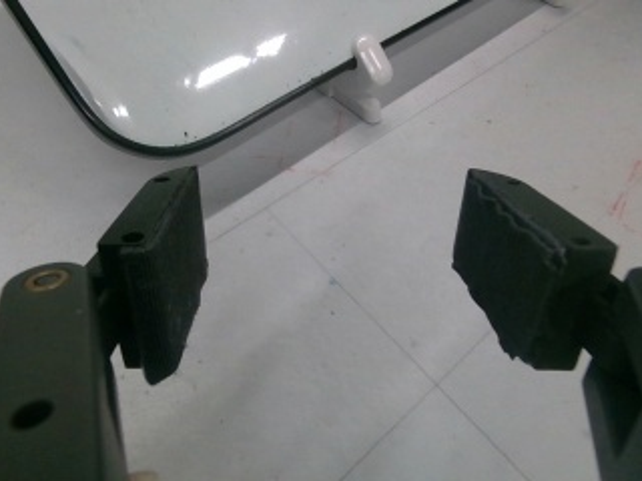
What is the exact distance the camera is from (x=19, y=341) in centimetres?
6.0

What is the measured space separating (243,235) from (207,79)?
0.194 feet

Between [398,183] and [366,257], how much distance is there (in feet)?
0.136

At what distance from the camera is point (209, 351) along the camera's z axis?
145 millimetres

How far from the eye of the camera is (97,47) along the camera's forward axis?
0.448 feet

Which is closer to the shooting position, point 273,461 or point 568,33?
point 273,461

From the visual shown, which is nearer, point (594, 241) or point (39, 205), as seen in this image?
point (594, 241)

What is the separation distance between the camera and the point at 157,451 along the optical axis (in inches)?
4.99

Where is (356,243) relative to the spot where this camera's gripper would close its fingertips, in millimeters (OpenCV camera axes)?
(13, 6, 65)

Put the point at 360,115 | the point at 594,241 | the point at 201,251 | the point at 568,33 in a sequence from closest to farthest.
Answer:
the point at 594,241 → the point at 201,251 → the point at 360,115 → the point at 568,33

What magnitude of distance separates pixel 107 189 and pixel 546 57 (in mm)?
243

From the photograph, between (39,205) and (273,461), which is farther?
(39,205)

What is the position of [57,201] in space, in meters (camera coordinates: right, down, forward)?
(-0.108, -0.016, 0.174)

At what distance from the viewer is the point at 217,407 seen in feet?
0.443

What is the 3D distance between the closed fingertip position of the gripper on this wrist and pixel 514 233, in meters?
0.043

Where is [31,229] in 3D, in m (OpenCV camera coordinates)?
(-0.114, -0.004, 0.166)

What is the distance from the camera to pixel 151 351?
0.269 feet

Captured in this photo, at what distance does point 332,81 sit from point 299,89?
0.042 metres

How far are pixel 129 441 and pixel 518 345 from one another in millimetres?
112

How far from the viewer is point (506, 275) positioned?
9.2 centimetres

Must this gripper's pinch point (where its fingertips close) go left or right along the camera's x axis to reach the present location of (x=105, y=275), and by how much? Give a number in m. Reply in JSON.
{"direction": "left", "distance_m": 0.040}

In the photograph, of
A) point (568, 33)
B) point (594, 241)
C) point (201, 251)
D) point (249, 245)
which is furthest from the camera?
point (568, 33)

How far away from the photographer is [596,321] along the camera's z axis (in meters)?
0.078

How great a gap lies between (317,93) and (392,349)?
0.135 meters

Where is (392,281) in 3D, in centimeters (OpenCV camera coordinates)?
(2.6, 1.5, 16.4)

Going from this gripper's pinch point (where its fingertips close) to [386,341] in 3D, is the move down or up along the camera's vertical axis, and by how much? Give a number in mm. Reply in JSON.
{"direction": "down", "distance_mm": 40}

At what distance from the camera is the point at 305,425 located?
0.440 ft
